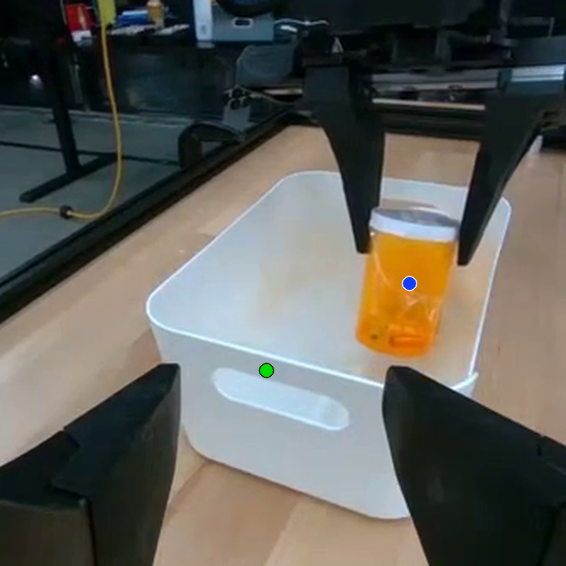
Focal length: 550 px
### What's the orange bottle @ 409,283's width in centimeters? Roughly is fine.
4

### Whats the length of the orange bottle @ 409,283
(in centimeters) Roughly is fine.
7

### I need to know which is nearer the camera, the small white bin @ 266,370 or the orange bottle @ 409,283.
small white bin

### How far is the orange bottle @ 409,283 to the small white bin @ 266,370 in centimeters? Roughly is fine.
9

